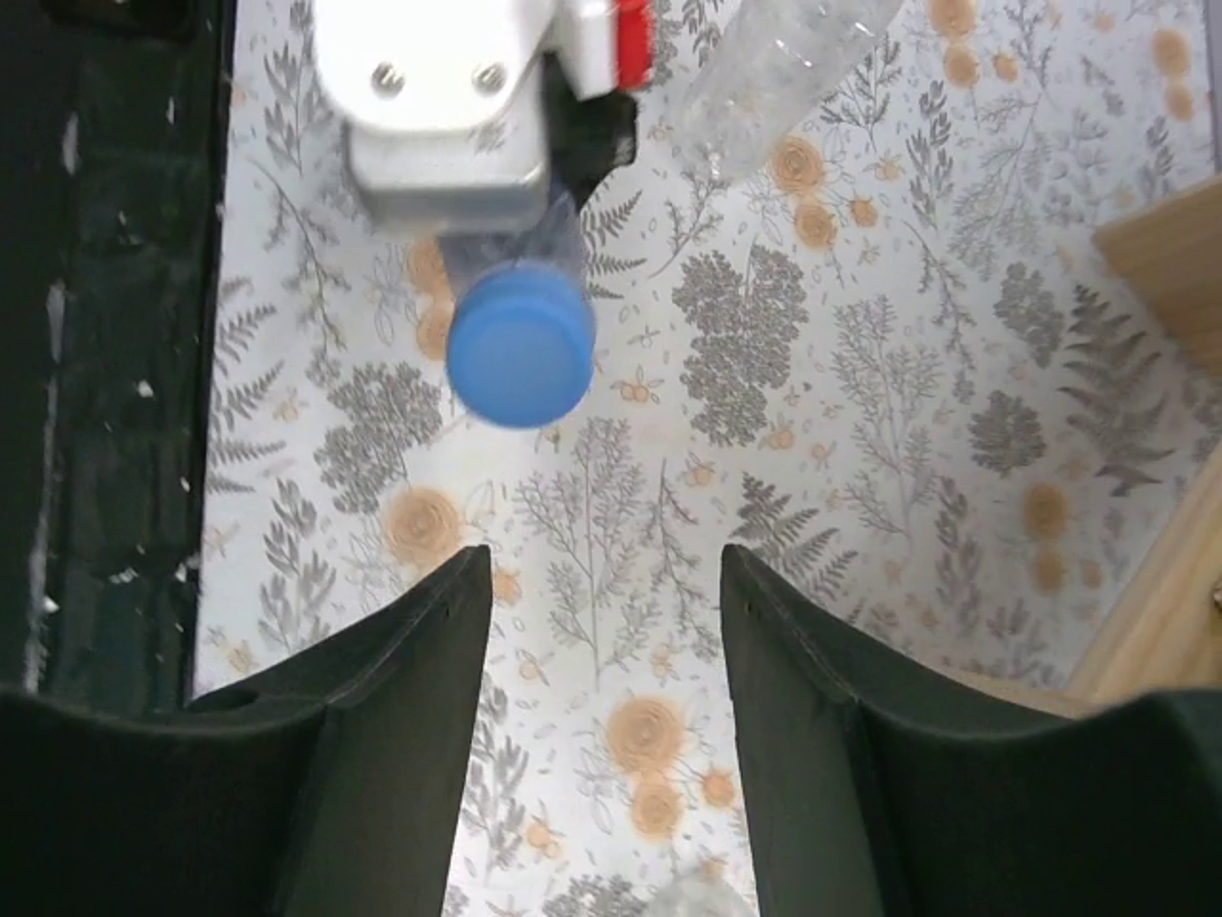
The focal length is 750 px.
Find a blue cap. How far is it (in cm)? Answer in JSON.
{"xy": [520, 348], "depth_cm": 15.9}
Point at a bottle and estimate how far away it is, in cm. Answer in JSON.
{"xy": [783, 56], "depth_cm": 35.4}
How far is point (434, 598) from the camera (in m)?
0.111
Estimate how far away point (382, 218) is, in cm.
16.4
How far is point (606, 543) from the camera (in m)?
0.430
